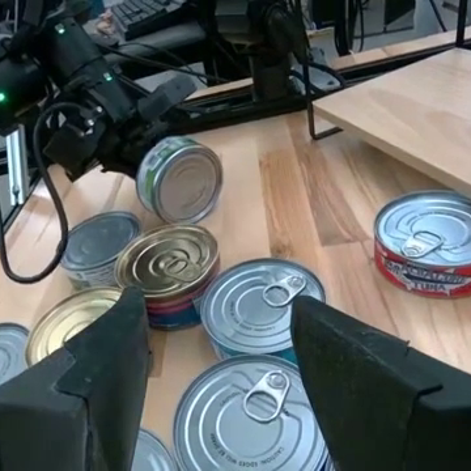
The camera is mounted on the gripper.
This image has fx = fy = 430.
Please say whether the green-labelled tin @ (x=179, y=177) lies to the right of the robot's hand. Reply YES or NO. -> NO
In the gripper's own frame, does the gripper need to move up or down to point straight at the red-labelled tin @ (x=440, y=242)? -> down
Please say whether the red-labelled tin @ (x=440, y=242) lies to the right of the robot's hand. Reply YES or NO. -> YES
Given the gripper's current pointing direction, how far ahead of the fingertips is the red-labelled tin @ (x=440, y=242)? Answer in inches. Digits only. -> 7.0
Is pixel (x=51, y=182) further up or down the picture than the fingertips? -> up
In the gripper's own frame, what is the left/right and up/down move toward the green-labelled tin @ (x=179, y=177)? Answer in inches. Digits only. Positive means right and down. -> [-0.5, 1.1]
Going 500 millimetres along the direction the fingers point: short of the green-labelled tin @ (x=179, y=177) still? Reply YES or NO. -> NO
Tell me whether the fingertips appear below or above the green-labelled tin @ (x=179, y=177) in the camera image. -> below
